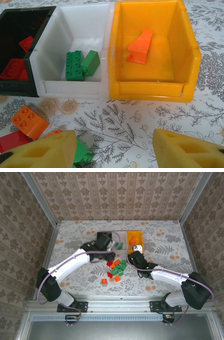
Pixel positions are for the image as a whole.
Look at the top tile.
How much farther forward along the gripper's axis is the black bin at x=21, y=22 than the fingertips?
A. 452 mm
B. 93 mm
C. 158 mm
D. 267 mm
D. 267 mm

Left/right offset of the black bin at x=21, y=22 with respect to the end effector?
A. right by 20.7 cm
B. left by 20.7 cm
B. left by 20.7 cm

